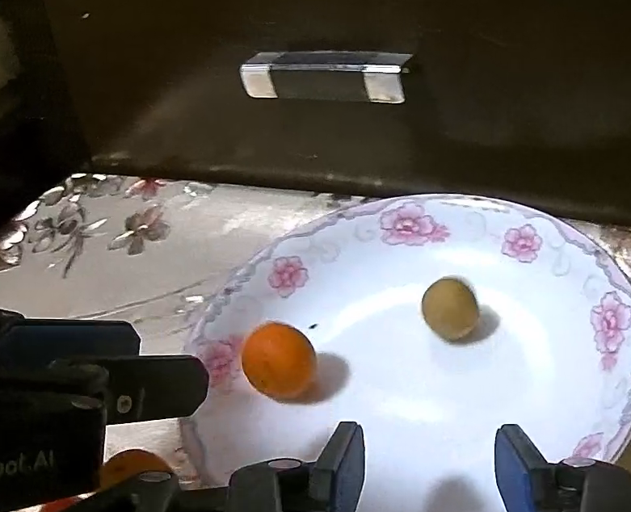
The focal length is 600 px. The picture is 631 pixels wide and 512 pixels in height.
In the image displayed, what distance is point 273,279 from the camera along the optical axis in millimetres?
280

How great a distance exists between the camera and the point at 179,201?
1.261 ft

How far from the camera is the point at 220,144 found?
0.371 metres

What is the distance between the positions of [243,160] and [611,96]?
0.220m

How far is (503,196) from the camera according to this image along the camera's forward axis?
299 mm

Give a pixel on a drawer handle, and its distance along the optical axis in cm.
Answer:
[324,77], 28.6 cm

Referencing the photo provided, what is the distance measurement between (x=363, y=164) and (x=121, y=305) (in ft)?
0.517

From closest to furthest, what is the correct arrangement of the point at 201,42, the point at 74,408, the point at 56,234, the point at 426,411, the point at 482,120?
the point at 74,408 < the point at 426,411 < the point at 482,120 < the point at 201,42 < the point at 56,234

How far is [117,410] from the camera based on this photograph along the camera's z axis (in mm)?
148

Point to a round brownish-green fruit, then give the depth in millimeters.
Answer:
(449, 309), 236 millimeters

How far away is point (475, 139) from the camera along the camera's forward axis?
287mm

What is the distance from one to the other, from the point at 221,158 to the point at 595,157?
0.744ft

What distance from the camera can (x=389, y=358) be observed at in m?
0.249

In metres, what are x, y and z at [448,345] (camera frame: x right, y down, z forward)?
(0.056, 0.038, 0.246)

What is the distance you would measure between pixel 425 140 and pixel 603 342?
14.3 centimetres

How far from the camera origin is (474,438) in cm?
20.8

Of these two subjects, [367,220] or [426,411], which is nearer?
[426,411]

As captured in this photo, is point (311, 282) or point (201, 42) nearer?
point (311, 282)

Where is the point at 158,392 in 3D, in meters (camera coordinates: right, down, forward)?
(-0.045, 0.037, 0.163)
